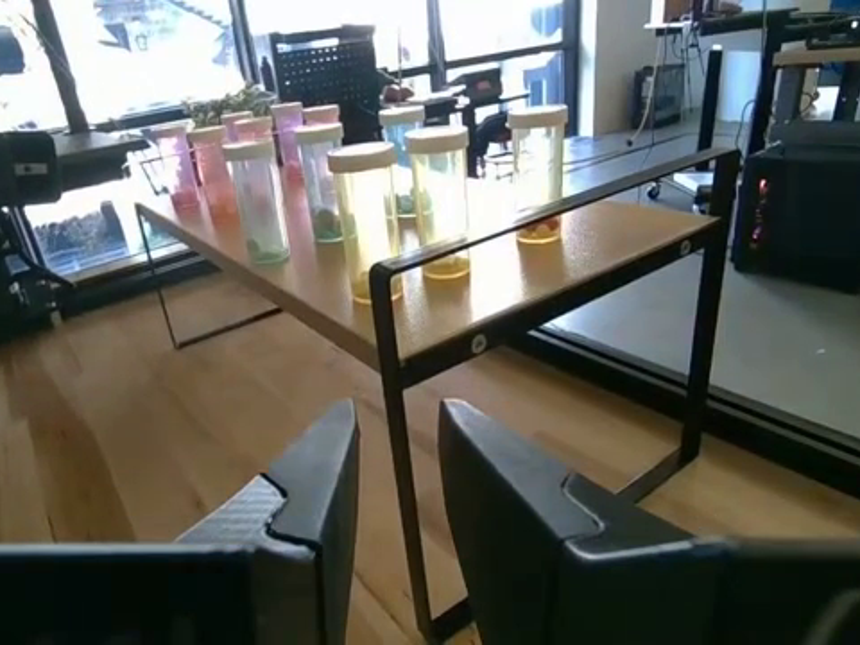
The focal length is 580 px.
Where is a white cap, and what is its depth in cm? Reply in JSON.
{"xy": [359, 158], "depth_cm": 23.6}
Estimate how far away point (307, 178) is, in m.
0.316
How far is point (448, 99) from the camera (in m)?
2.817
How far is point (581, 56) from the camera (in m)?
4.868
